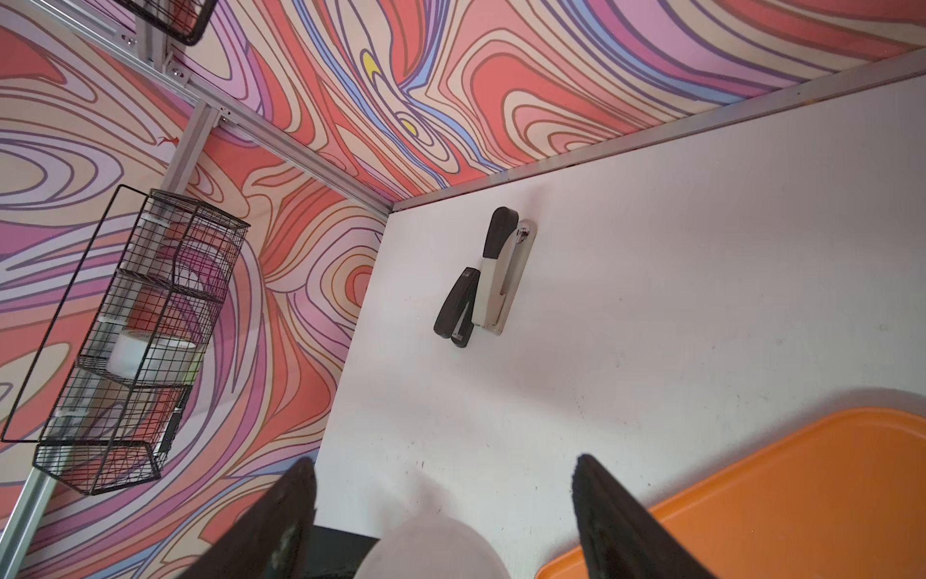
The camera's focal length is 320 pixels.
Teleop question: on the wrist feed, do I drive up or down to aim at the orange tray at pixel (x=818, y=507)?
Answer:
Move down in the image.
How far forward until the jaws are level with the orange tray at pixel (x=818, y=507)?
Answer:
2.6 inches from the fingertips.
The gripper needs to line up with the orange tray at pixel (x=818, y=507); what side-to-side move does that take?
Answer:
Looks like 9.3 inches to the right.
